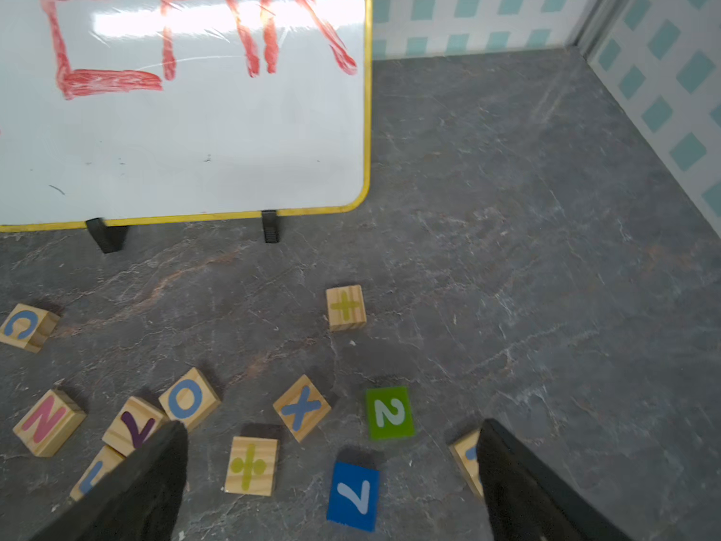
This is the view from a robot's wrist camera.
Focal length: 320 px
The actual distance between point (45,187) and point (362,104) is close to twenty-eight centimetres.
Point (645,484) and point (262,450) are twenty-five centimetres apart.
The estimated depth of point (362,104) from the camera is twenty-six centimetres.
Between point (202,472) and point (413,117), the one that comes first in depth is point (202,472).
In this image, the depth of point (45,187) is roughly twenty-five centimetres.
Seen from the camera, point (645,484) lies at a depth of twenty-three centimetres.
The distance from the camera to point (262,450) is twenty-one centimetres.
The camera is separated from point (204,263) by twenty-eight centimetres.
